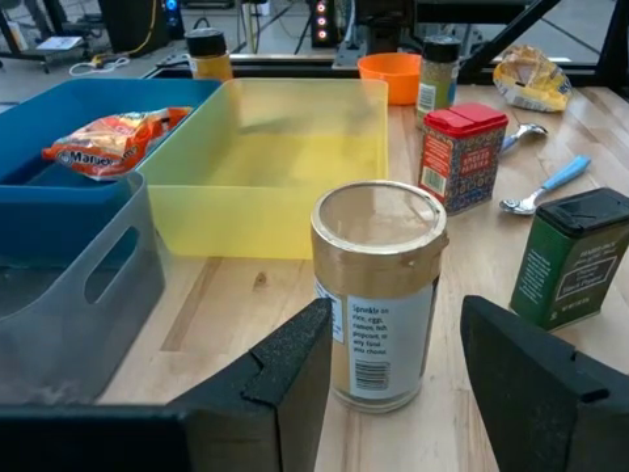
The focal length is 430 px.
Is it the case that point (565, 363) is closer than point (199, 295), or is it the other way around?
point (565, 363)

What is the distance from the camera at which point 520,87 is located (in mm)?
564

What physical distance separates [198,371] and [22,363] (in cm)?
8.7

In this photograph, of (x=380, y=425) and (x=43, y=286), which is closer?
(x=380, y=425)

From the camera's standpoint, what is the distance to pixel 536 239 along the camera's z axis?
0.775 ft

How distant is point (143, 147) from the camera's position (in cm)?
45.6

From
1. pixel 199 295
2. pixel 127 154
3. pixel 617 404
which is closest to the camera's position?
pixel 617 404

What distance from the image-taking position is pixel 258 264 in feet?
1.097

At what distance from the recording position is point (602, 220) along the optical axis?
0.705ft

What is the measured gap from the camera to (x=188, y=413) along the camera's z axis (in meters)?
0.038

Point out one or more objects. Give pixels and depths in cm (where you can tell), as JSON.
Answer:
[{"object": "grey bin", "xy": [26, 283], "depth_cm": 33.6}, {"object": "glass jar", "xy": [376, 295]}]

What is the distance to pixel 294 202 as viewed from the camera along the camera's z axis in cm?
29.4

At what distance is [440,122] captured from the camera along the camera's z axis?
0.338 m

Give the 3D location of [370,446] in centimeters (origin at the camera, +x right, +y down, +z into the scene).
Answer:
(2.9, 10.8, 21.3)

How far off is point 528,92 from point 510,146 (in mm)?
153

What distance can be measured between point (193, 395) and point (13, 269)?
0.358 m

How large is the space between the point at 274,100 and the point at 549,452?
49.5 centimetres

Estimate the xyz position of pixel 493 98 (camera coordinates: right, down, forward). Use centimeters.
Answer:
(27.0, -20.7, 61.6)
